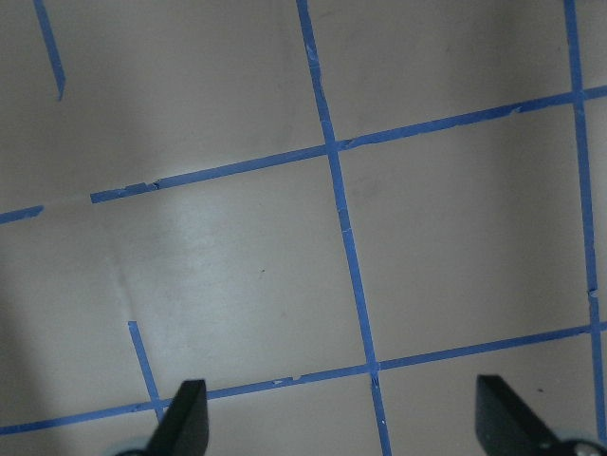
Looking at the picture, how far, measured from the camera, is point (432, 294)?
18.19 inches

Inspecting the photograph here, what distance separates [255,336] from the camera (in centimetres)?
47.8

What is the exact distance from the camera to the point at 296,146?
0.435m

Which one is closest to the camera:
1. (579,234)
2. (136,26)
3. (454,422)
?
(136,26)

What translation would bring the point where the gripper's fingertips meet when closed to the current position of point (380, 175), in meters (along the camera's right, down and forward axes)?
(0.063, -0.110, 0.278)

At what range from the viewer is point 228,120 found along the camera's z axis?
1.415 feet

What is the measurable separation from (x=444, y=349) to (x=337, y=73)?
0.306 m

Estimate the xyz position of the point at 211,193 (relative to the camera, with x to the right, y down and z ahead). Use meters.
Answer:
(-0.095, -0.035, 0.447)

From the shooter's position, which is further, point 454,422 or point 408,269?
point 454,422

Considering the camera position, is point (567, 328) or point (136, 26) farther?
point (567, 328)

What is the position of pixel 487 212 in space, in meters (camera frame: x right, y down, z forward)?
(0.183, -0.016, 0.442)

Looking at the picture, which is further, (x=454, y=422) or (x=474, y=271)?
(x=454, y=422)

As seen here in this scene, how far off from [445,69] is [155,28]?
276mm

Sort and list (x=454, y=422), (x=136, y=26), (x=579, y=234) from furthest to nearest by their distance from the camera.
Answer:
(x=454, y=422) > (x=579, y=234) > (x=136, y=26)

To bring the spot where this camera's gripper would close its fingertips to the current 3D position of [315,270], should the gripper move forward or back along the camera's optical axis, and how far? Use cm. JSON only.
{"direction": "forward", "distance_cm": 30.0}

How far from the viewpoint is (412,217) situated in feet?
1.462

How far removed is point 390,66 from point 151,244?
298mm

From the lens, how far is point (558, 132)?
1.391 ft

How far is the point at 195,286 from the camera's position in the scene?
468 mm

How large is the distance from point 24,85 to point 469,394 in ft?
1.841

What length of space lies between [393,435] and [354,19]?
44.0 centimetres

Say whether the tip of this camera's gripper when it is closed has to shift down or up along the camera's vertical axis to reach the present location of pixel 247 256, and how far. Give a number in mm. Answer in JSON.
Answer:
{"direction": "up", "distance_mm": 28}

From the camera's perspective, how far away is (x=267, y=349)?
1.577ft

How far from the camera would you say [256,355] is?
483mm

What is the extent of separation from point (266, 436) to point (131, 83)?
1.329ft

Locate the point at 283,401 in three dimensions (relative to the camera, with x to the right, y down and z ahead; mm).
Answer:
(-25, 193, 493)

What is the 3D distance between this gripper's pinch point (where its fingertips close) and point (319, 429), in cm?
38.0
